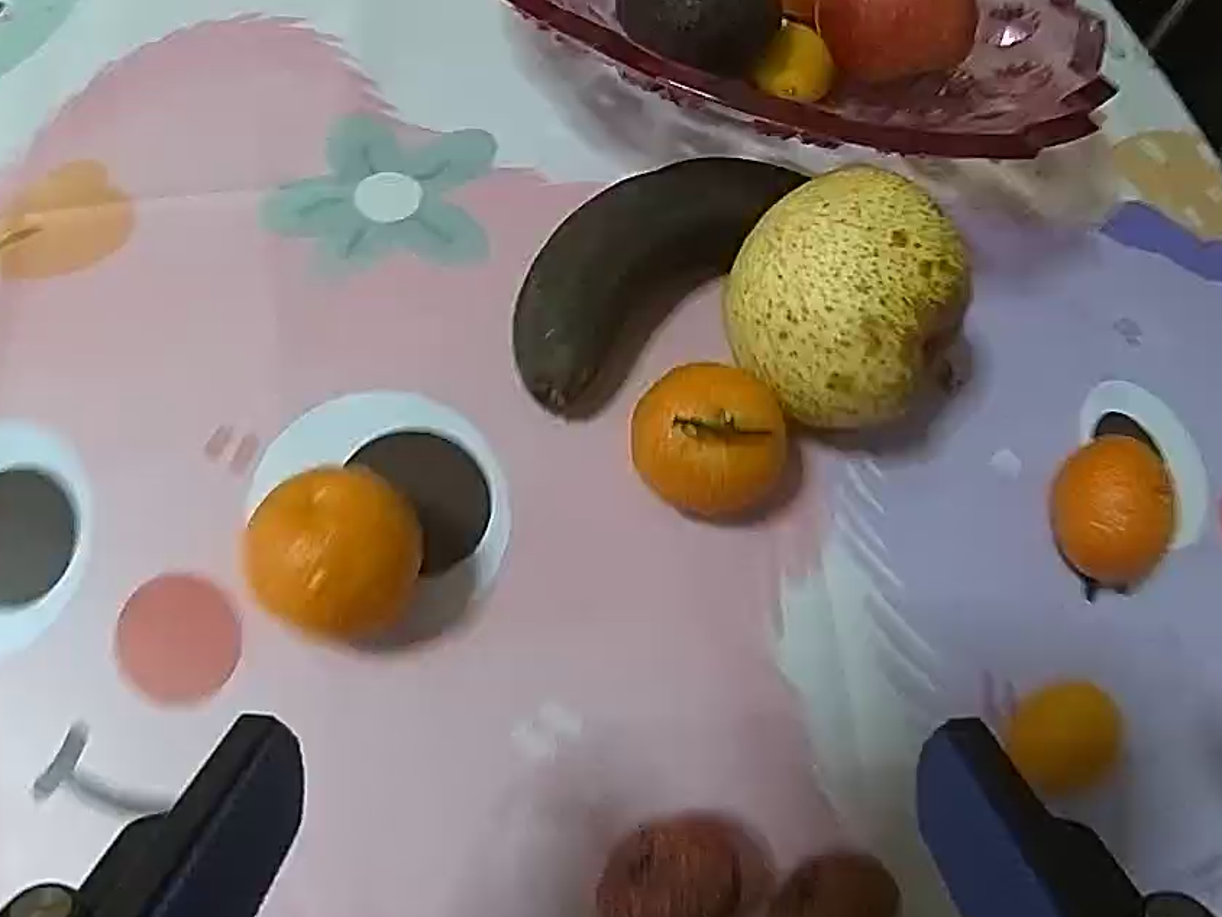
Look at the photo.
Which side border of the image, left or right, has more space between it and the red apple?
Left.
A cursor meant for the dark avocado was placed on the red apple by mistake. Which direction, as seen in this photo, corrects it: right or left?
Left.
